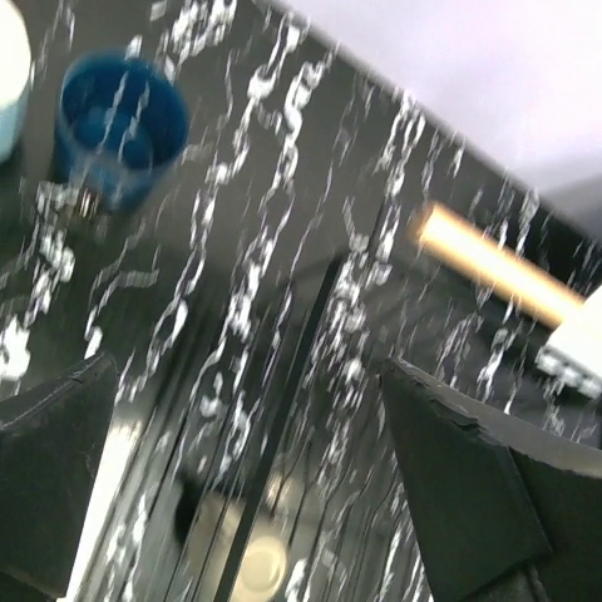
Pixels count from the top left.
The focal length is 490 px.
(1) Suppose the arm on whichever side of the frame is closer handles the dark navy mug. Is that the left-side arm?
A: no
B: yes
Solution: B: yes
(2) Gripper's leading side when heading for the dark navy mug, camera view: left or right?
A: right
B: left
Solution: B: left
